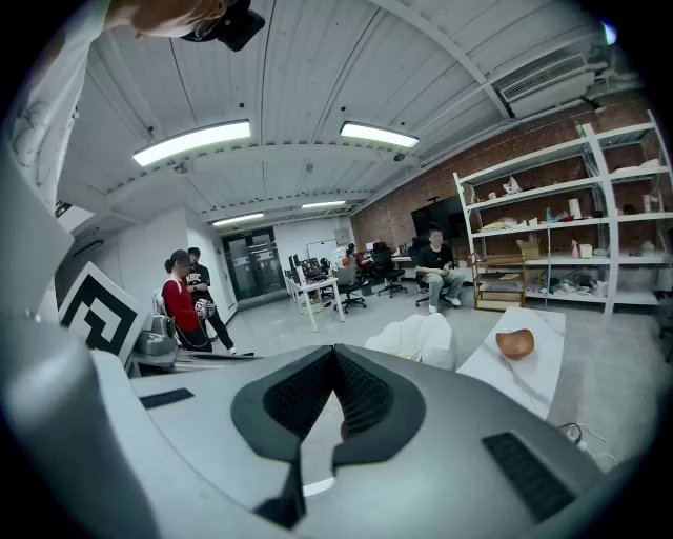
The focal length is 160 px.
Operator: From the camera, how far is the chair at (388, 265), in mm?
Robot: ~3672 millimeters.
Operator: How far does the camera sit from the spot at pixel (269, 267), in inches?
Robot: ~216.6 inches.
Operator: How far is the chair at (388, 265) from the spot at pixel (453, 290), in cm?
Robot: ~180.3 centimeters.
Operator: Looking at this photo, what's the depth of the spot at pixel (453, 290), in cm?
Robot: ~195.9 centimeters.
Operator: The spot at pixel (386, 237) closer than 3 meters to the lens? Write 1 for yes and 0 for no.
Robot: 0
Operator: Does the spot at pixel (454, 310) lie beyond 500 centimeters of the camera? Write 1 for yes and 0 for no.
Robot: 0
